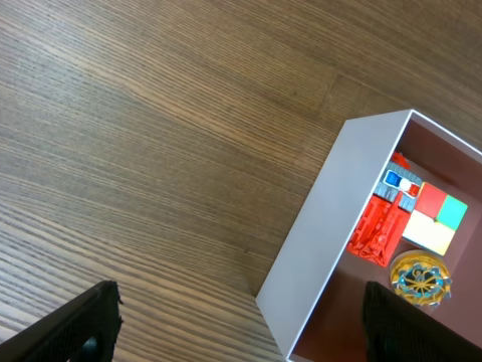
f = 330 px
Input: left/right distance from the fingertips to the multicoloured puzzle cube seen at (439, 210)
Give it in metres.
Output: 0.165 right
Input: What's the approach distance from the fingertips to the multicoloured puzzle cube seen at (439, 210)? Give it in metres.
Output: 0.163
